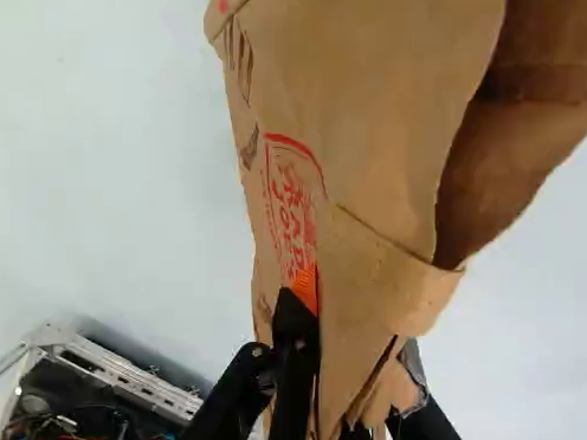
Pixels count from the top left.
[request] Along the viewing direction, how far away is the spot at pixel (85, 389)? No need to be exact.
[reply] The spot at pixel (85, 389) sits about 22 in away.
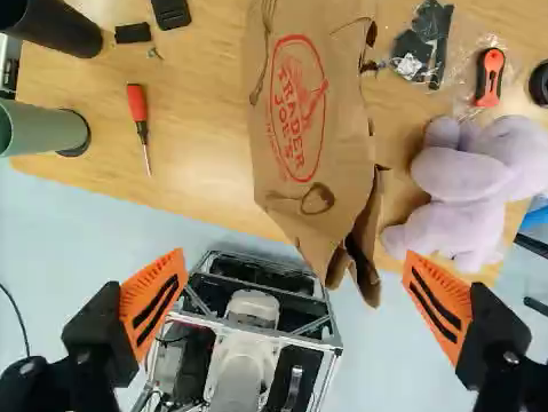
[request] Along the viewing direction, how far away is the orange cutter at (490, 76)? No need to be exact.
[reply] The orange cutter at (490, 76) sits about 19 in away.
